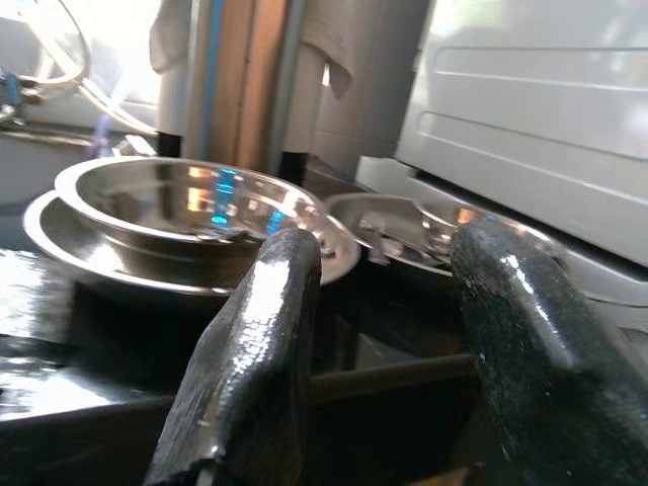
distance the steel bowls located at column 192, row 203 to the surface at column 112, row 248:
8 cm
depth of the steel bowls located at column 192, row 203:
27 cm
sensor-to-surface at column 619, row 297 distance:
34 cm
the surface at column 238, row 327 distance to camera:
6 cm
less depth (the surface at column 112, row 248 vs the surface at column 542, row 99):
the surface at column 112, row 248
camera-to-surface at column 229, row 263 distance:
19 cm
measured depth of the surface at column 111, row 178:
24 cm
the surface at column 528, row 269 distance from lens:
7 cm
